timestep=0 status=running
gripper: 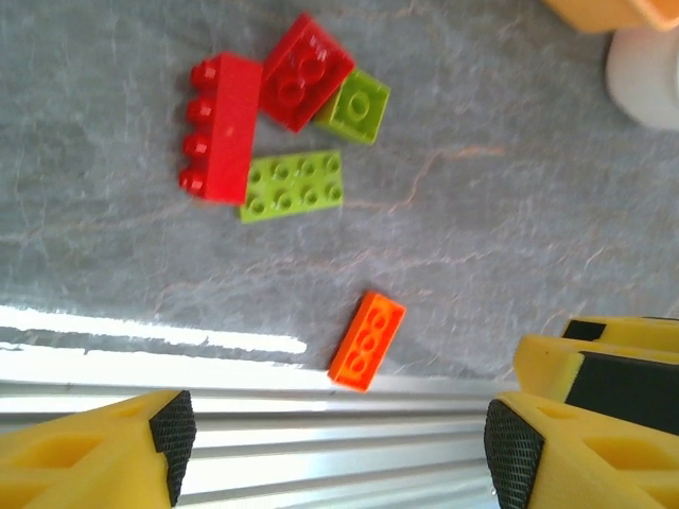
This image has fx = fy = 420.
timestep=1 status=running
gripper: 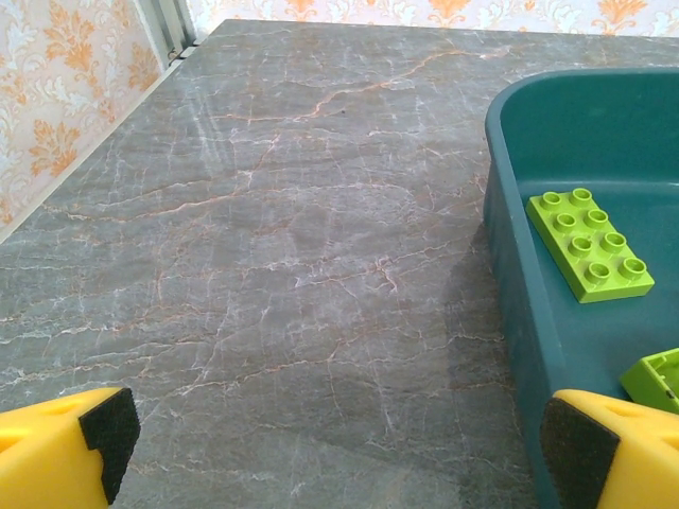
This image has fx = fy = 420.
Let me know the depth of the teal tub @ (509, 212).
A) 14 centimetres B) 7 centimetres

A)

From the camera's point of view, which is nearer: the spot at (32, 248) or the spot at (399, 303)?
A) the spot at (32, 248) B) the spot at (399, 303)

B)

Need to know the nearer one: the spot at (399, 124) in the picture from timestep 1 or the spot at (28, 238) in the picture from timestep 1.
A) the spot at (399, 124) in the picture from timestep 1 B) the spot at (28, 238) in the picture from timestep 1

B)

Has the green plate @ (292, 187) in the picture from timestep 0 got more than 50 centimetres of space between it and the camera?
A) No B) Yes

A)

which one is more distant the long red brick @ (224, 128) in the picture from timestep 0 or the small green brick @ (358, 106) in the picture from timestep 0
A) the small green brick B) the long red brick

A)

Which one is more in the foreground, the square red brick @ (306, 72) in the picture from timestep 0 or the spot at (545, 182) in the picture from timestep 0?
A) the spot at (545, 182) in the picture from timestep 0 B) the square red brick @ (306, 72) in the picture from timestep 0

B)

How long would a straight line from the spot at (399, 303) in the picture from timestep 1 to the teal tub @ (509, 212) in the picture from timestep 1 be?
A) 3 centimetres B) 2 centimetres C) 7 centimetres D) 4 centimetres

C)

